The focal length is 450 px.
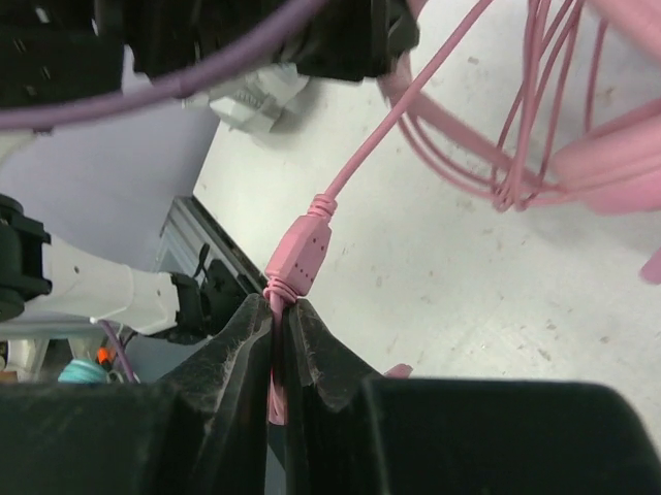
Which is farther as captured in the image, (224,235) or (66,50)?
(224,235)

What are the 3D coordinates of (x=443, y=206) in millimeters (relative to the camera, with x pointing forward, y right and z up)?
(453, 110, 40)

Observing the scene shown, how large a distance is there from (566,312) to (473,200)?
125 millimetres

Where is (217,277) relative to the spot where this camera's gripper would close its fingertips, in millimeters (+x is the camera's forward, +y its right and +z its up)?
(539, -159, -30)

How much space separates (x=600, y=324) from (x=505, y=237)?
0.099m

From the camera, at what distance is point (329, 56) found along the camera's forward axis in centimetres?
25.3

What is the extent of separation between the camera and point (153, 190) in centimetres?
78.1

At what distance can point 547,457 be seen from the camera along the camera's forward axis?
0.032 metres

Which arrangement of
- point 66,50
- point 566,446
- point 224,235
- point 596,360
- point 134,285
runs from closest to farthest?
point 566,446 < point 66,50 < point 596,360 < point 134,285 < point 224,235

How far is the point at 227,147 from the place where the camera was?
2.377 feet

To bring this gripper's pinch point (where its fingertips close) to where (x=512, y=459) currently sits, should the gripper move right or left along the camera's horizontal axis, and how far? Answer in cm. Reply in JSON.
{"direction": "right", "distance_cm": 3.0}

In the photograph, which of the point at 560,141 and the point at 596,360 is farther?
the point at 560,141

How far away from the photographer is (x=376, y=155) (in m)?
0.514

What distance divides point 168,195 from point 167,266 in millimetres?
134

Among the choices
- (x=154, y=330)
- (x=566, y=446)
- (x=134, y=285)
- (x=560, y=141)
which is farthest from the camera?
(x=154, y=330)

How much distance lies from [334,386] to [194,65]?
154mm

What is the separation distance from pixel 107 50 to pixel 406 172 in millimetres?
367

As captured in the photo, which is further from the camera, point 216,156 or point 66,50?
point 216,156

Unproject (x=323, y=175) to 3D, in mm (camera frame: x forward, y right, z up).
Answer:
(568, -10, 91)

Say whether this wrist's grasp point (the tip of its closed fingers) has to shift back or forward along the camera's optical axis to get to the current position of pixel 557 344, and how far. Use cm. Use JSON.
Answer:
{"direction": "forward", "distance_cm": 22.6}

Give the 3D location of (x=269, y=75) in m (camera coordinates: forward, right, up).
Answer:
(0.530, -0.074, 0.206)

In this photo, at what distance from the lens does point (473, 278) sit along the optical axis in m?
0.426

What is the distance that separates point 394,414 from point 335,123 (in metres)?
0.555

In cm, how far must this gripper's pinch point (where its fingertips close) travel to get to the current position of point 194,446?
10.1

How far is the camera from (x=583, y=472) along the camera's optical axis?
32 millimetres

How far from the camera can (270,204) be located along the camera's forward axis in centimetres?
63.8

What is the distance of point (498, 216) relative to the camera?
16.32 inches
